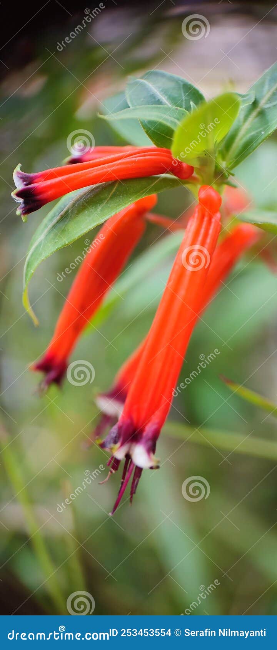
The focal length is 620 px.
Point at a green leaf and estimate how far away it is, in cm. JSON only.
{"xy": [84, 217], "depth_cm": 5.2}
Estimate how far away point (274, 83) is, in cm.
5.6
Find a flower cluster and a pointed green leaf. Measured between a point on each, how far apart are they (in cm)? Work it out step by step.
Flower cluster: pixel (174, 307), depth ≈ 5.3 cm
Pointed green leaf: pixel (162, 96), depth ≈ 5.6 cm
Offset in the image plane ≈ 1.9 cm
Depth offset = 5.6 − 5.3 = 0.3 cm
Straight-line distance = √(offset in the image plane² + depth offset²) = √(1.9² + 0.3²) = 1.9 cm
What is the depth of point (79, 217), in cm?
5.2
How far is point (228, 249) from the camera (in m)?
0.069
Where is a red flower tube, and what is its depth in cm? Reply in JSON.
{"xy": [166, 346], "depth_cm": 5.2}
